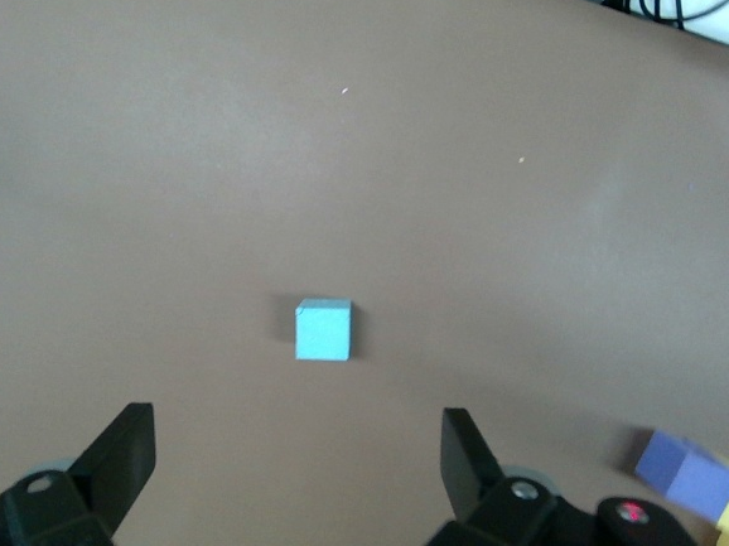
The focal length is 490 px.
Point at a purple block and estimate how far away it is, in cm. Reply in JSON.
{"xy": [680, 469], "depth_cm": 53.4}
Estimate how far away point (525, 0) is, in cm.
57.1
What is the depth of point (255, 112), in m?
0.604
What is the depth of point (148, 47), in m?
0.608
